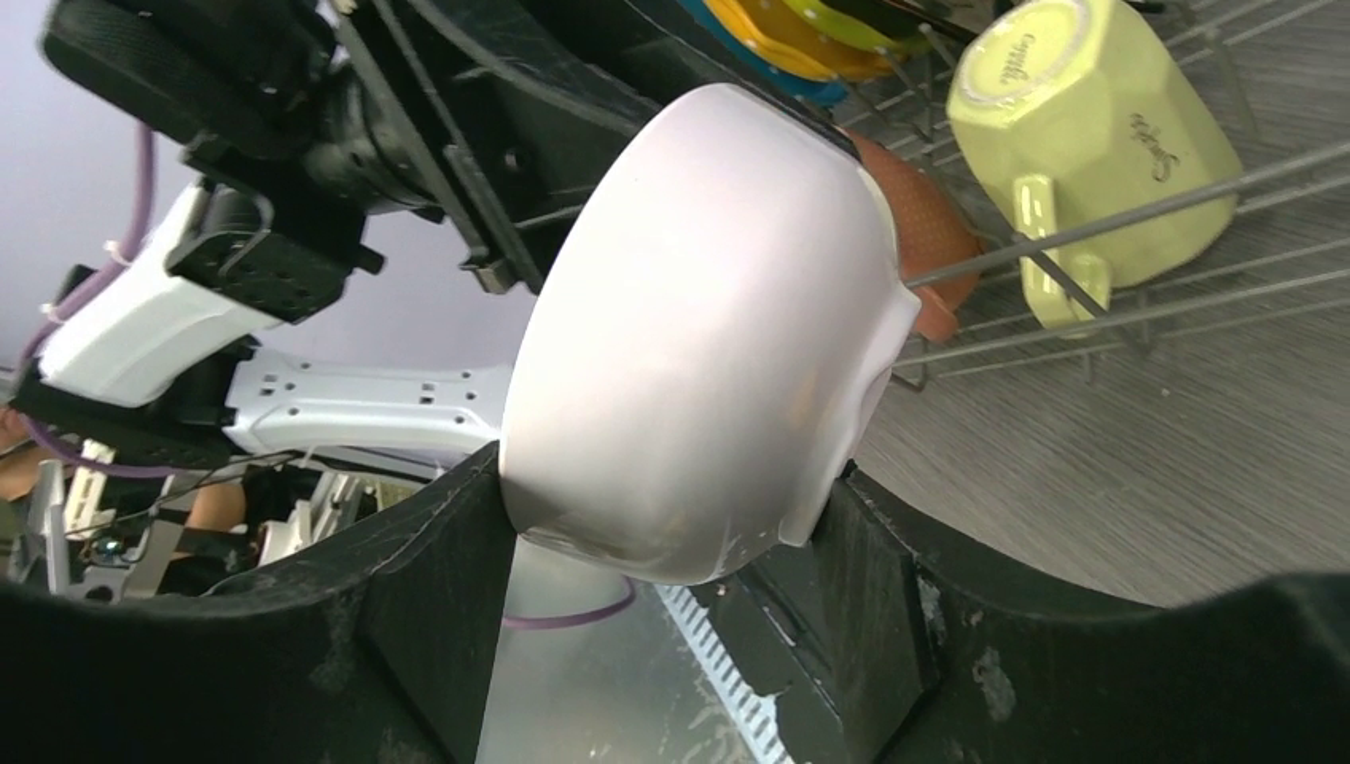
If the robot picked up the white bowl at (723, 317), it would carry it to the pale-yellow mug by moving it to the right in the frame.
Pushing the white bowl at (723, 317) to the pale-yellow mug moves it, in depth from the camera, farther
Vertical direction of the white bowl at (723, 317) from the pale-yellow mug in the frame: down
